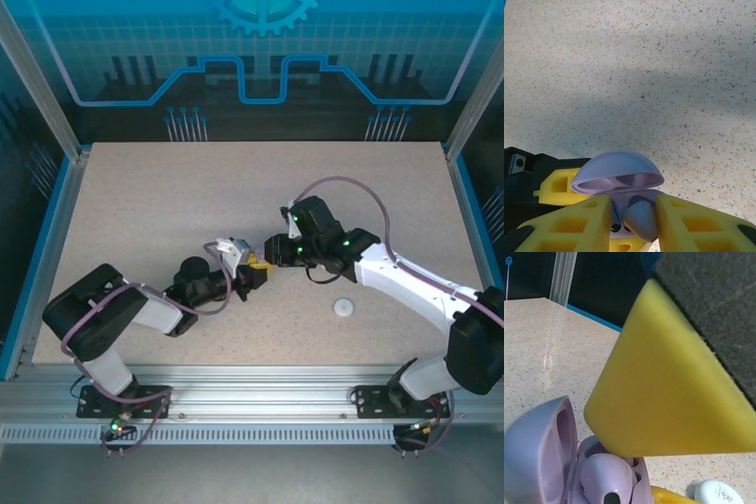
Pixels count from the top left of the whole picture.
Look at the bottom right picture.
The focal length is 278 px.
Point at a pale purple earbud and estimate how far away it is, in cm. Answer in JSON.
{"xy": [607, 481], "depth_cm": 6.0}
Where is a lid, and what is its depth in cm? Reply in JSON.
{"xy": [532, 458], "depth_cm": 5.6}
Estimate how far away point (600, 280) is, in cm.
72.3
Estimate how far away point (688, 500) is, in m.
0.075
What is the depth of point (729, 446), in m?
0.049
